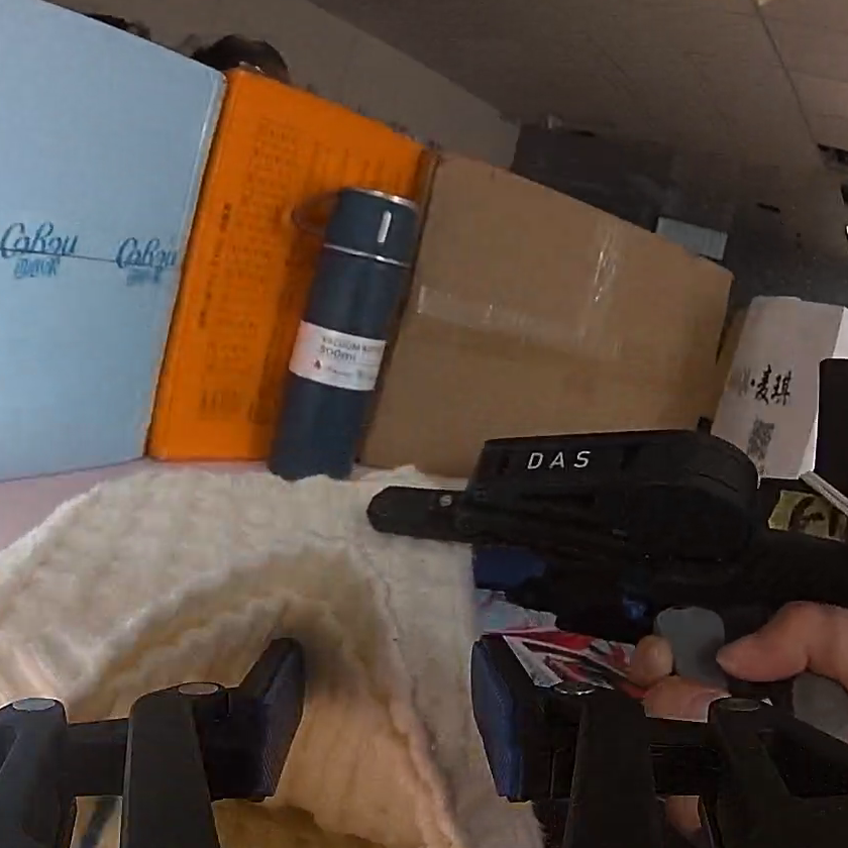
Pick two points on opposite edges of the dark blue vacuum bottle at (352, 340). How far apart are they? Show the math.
Real size ≈ 6.3 cm
Opposite edges: (300, 326), (384, 349)
Size in the image = sqrt((384 - 300)^2 + (349 - 326)^2) = 87 px
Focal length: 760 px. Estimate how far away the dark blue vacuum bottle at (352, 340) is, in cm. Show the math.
Distance = focal length * real size / size in the image = 760 * 6.3 / 87 = 55.0 cm
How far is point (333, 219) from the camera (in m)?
0.513
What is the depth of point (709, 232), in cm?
587.9
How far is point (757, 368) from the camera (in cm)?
79.8
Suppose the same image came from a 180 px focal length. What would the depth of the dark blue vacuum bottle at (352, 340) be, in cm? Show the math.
Distance = focal length * real size / size in the image = 180 * 6.3 / 87 = 13.0 cm
